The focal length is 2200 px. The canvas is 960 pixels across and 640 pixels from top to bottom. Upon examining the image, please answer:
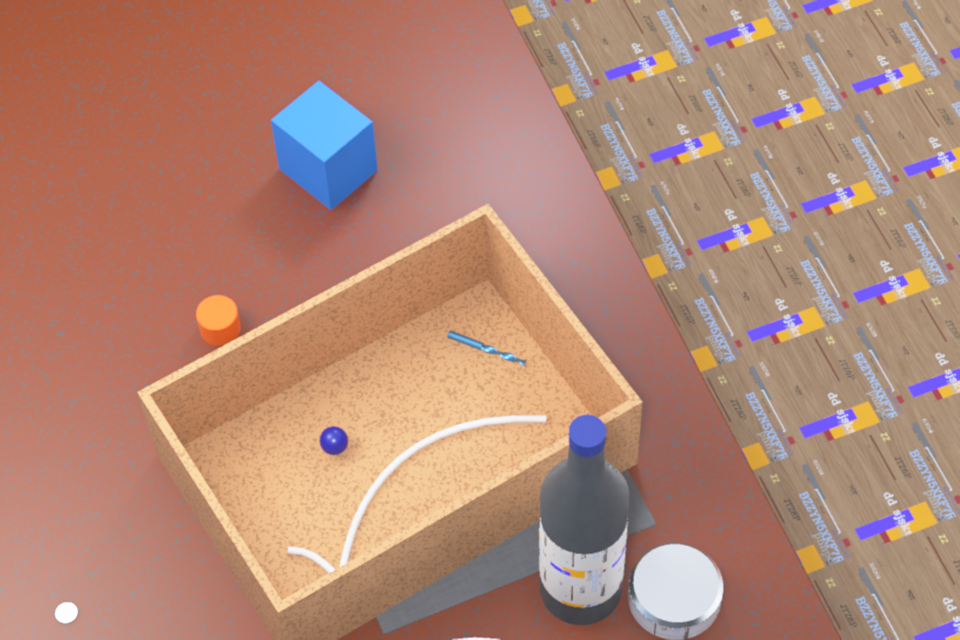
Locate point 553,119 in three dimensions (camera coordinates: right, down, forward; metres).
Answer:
(0.077, -0.210, 2.308)

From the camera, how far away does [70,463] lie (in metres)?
2.107

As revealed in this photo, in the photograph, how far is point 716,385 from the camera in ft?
9.480

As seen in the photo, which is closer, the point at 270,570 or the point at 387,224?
the point at 270,570

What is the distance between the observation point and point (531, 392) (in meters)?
2.134

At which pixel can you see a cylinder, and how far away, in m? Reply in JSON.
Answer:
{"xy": [218, 320], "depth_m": 2.151}

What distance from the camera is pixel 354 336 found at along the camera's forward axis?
2.138 meters

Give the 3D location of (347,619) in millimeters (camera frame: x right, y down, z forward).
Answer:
(-120, 270, 1985)

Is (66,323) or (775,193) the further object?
(775,193)

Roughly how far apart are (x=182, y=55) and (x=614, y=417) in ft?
2.267

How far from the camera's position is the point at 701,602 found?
198.0 cm

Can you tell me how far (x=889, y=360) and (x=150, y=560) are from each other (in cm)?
121.4

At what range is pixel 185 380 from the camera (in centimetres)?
202.4

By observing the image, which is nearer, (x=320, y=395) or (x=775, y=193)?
(x=320, y=395)

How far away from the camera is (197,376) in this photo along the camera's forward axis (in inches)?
79.94

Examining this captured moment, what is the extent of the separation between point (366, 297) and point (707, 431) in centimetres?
35.1

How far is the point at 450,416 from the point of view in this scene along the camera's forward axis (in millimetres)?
2122

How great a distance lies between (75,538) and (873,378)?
4.019 ft
